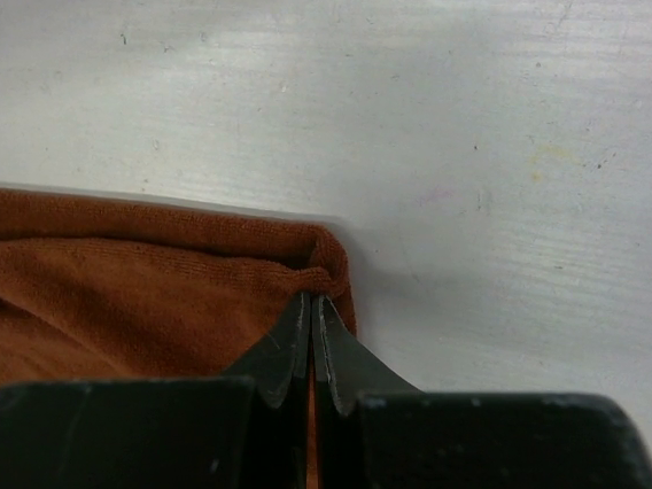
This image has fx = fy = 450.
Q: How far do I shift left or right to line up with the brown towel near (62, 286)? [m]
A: Maybe 0.102 m left.
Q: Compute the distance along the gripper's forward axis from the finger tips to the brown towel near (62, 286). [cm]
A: I'd say 2.4 cm.
